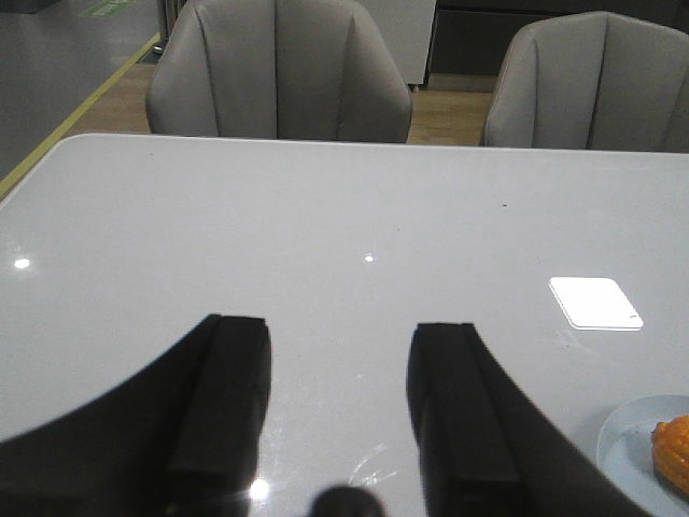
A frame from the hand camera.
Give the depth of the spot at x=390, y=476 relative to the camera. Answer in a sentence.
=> From where the picture was taken, the spot at x=390, y=476 is about 37.6 centimetres away.
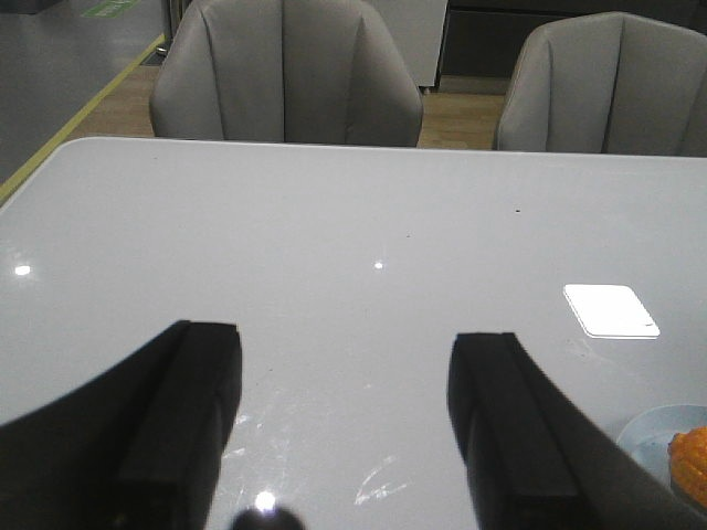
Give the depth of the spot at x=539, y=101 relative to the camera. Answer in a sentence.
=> From where the picture was taken, the spot at x=539, y=101 is about 97.5 centimetres away.
